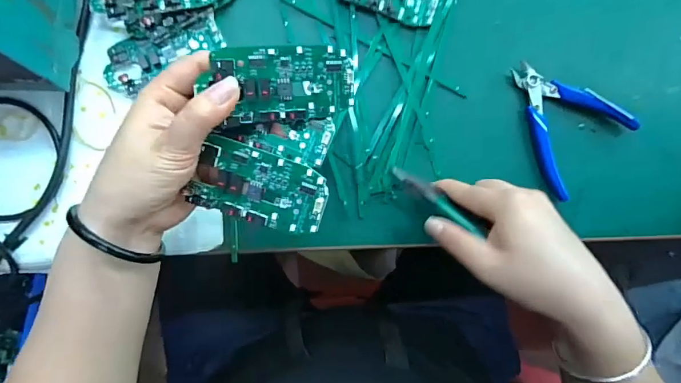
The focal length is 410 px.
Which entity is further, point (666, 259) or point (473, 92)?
point (666, 259)

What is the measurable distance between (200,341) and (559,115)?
20.33 inches

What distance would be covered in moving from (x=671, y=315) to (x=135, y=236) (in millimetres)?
653

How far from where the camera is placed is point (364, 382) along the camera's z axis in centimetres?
34.0

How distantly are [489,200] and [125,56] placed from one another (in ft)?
0.999

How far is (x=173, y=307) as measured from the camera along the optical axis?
1.795 feet

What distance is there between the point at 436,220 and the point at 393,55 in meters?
0.153

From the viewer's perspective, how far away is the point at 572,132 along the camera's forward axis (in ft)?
1.281

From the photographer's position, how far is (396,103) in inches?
14.07

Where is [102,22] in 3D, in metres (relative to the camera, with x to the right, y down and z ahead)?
(-0.194, -0.138, 0.333)

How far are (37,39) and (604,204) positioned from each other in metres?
0.508

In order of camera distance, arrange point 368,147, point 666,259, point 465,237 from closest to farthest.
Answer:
point 465,237 → point 368,147 → point 666,259

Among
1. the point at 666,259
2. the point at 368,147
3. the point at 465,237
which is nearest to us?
the point at 465,237

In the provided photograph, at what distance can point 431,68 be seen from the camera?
0.365m

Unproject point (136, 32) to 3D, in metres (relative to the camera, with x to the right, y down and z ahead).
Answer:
(-0.166, -0.130, 0.332)

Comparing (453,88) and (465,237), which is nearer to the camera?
(465,237)

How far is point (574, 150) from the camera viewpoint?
39.8 centimetres

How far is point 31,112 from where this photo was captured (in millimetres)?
322

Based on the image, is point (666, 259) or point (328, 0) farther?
point (666, 259)

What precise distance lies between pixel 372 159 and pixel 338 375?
0.620 feet

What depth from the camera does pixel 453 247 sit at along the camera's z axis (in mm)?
297

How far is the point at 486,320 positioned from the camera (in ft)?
1.710

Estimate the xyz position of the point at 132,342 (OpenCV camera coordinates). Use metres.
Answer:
(-0.149, 0.108, 0.291)
